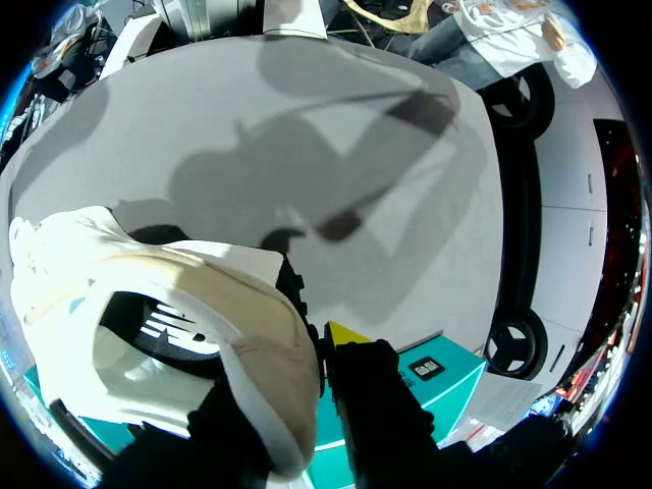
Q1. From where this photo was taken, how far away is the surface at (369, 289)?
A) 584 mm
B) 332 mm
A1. B)

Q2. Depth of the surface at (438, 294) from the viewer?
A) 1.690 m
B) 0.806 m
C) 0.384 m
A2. C)

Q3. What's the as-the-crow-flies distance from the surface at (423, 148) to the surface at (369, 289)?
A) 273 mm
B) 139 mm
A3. A)

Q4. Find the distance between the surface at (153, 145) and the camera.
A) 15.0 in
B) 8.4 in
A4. B)

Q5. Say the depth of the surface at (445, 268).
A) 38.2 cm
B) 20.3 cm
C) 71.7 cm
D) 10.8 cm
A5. A)

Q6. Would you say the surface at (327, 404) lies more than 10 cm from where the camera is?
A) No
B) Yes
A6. B)

